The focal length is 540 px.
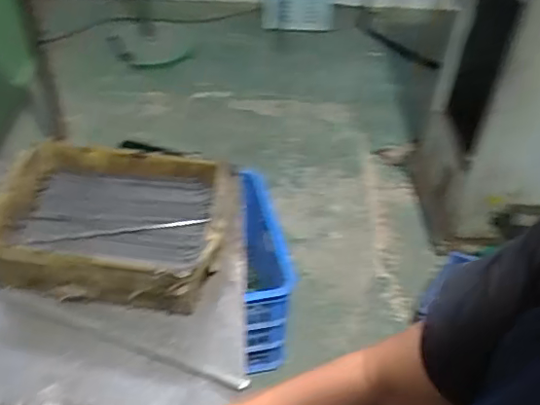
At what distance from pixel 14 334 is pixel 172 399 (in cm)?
17.4

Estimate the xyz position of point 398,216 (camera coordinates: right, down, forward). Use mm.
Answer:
(389, 43, 1671)

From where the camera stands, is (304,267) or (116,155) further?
(304,267)

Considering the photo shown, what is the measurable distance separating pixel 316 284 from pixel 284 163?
1.621 feet

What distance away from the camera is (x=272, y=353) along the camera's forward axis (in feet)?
4.156

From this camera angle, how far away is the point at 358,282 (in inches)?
58.90

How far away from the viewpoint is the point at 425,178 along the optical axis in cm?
178.9

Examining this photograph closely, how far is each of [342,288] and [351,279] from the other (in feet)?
0.139

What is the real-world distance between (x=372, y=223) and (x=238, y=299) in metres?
1.104

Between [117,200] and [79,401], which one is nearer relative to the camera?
[79,401]

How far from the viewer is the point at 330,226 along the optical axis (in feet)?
5.378

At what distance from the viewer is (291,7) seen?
2.409m

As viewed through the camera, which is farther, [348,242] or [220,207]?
[348,242]

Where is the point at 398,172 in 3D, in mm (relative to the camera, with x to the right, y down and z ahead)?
(427, -99, 1837)

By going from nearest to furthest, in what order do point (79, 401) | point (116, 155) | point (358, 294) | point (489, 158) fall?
point (79, 401) → point (116, 155) → point (489, 158) → point (358, 294)

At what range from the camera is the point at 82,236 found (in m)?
0.579

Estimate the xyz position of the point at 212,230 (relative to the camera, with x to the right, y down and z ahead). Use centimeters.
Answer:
(-5.8, 2.8, 55.1)

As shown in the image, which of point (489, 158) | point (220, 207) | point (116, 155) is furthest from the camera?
point (489, 158)

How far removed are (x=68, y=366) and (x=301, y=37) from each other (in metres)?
2.247

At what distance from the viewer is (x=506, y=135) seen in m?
1.284

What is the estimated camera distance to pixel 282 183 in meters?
1.765

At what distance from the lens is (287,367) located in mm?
1281

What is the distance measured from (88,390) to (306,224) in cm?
117.3
